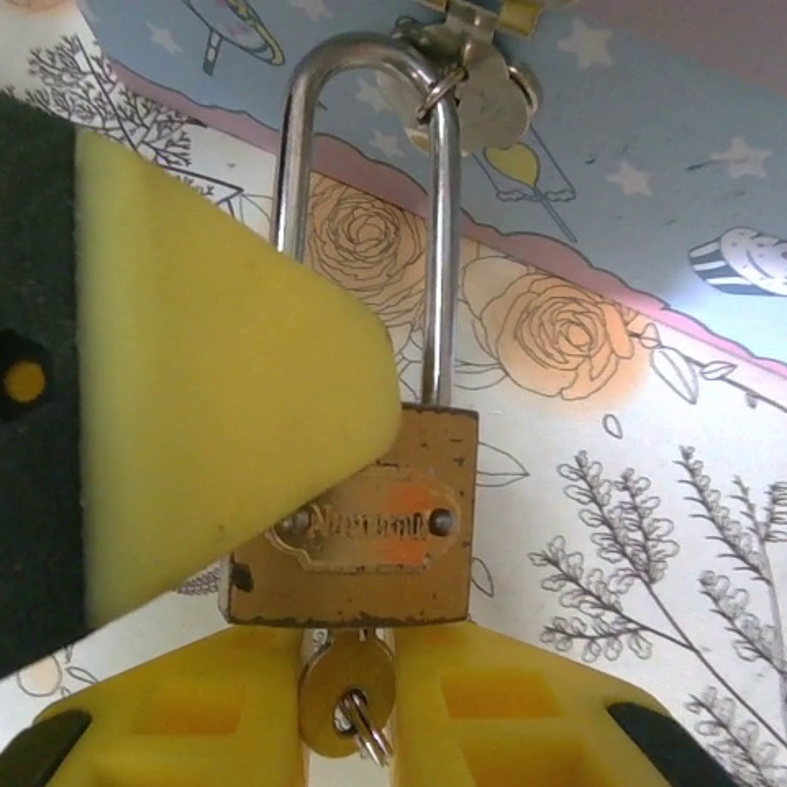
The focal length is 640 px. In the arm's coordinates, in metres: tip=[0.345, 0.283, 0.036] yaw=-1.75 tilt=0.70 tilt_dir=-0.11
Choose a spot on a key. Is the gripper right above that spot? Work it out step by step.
Key: pixel (345, 697)
Where the gripper would land: (345, 636)
Gap right in the picture ≈ 0.001 m
Gap up in the picture ≈ -0.005 m
Picture right, in the arm's axes = (cos(yaw), sin(yaw)) = (cos(-1.75), sin(-1.75)) = (-0.178, -0.984)
Picture up, in the arm's axes = (-sin(yaw), cos(yaw)) = (0.984, -0.178)
Move = gap right * picture right + gap up * picture up = 0.001 * (-0.178, -0.984) + (-0.005) * (0.984, -0.178) = (-0.005, 0.000) m
Goal = tip + move = (0.345, 0.283) + (-0.005, 0.000) = (0.340, 0.283) m
Distance to move = sqrt((-0.005)^2 + 0.000^2) = 0.005 m
Lined up (within 0.02 m)? 0.005 < 0.02, so yes
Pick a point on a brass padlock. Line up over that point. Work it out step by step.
Brass padlock: pixel (358, 525)
Where the gripper would land: (345, 636)
Gap right in the picture ≈ 0.003 m
Gap up in the picture ≈ 0.015 m
Picture right, in the arm's axes = (cos(yaw), sin(yaw)) = (cos(-1.75), sin(-1.75)) = (-0.178, -0.984)
Picture up, in the arm's axes = (-sin(yaw), cos(yaw)) = (0.984, -0.178)
Move = gap right * picture right + gap up * picture up = 0.003 * (-0.178, -0.984) + 0.015 * (0.984, -0.178) = (0.014, -0.006) m
Goal = tip + move = (0.345, 0.283) + (0.014, -0.006) = (0.359, 0.277) m
Distance to move = sqrt(0.014^2 + (-0.006)^2) = 0.015 m
Lined up to begin with (within 0.02 m)? 0.015 < 0.02, so yes
